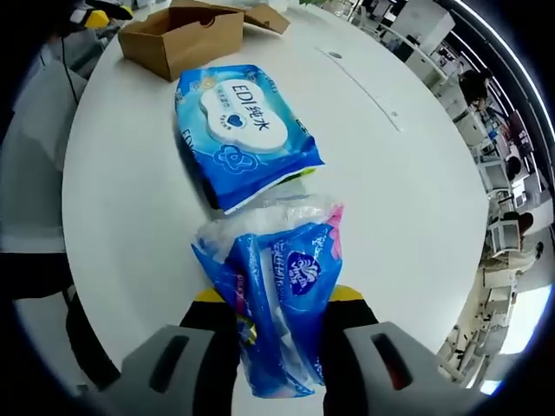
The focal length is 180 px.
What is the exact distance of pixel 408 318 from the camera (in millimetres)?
174

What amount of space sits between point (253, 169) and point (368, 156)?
175 millimetres

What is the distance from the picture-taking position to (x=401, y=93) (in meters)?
0.344

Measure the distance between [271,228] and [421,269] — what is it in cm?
25.8

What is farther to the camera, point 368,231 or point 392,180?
point 392,180

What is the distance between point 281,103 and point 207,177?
11.4 centimetres

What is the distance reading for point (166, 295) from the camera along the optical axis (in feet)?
0.437

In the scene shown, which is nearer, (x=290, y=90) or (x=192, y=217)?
(x=192, y=217)

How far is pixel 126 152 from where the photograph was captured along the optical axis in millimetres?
160

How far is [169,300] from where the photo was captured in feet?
0.435

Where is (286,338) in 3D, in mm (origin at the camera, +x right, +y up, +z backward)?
(4, -58, -64)

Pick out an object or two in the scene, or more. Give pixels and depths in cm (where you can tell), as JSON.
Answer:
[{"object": "chair", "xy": [35, 130]}, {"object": "box", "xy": [186, 35]}, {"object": "blue plastic tissue pack", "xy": [277, 303], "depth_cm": 7.0}]

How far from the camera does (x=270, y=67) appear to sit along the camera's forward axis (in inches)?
9.78

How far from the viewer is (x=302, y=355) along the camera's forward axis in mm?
63

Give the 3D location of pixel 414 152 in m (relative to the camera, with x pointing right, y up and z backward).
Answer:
(0.259, 0.099, -0.265)

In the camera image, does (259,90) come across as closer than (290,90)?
Yes

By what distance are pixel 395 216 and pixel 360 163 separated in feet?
0.286

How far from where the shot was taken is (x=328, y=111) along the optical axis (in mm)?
238
